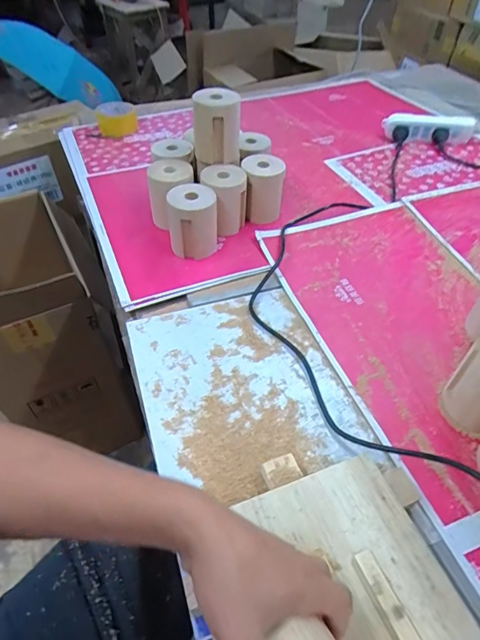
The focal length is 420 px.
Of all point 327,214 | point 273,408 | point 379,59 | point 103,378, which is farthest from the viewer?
point 379,59

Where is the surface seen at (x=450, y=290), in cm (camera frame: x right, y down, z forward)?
(34.2, -4.7, 68.0)

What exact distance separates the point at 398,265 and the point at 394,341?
0.169 meters

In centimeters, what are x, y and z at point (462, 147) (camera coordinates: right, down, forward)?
(52.1, -40.4, 97.9)

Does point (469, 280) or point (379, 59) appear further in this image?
point (379, 59)

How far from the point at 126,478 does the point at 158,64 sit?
240.9 centimetres

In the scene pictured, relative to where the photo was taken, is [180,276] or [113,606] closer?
[113,606]

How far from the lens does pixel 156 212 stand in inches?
30.29

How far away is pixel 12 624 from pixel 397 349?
0.558 m

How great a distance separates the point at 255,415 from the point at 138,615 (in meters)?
0.243

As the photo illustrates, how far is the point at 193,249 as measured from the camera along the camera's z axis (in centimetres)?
70.4

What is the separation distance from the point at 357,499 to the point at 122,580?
26.2 centimetres

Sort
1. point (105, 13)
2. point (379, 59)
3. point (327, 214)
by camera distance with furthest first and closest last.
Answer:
1. point (105, 13)
2. point (379, 59)
3. point (327, 214)

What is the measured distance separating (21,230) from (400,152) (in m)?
0.998

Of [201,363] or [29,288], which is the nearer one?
[201,363]

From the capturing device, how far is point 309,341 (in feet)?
1.989

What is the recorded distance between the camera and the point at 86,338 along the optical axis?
2.964 feet

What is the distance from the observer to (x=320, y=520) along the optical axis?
0.410 m

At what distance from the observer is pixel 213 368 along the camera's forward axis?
570 mm

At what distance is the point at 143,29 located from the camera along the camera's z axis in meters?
2.296

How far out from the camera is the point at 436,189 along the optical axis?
86.8 centimetres

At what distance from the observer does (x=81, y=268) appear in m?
1.266

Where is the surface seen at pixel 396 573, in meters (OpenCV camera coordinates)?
(0.141, 0.229, 0.377)
